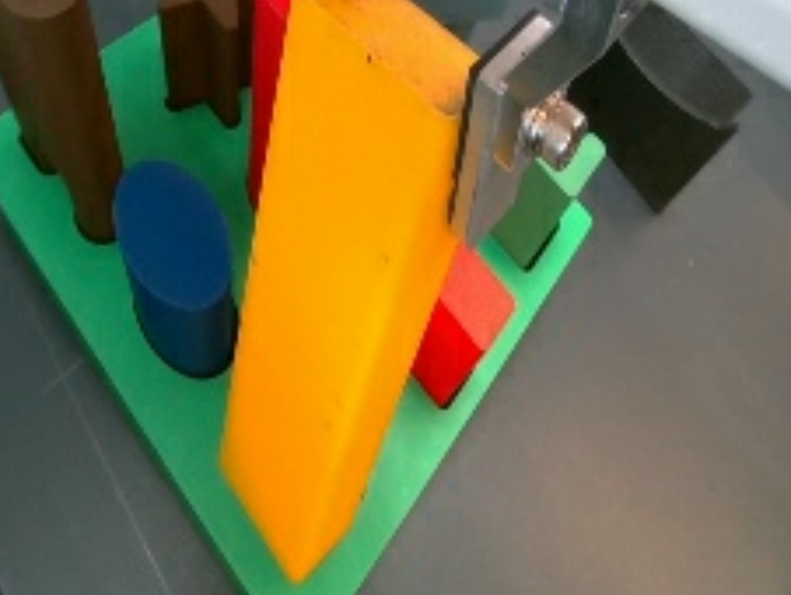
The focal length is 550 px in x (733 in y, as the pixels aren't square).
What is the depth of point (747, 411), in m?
0.34
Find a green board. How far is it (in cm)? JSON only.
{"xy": [180, 421], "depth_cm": 23.1}
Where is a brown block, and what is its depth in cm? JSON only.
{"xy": [204, 8], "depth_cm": 25.8}
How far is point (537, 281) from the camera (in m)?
0.30
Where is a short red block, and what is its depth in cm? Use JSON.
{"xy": [474, 309], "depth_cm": 21.8}
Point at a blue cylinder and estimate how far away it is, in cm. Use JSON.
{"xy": [169, 229], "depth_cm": 20.4}
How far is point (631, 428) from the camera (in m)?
0.32
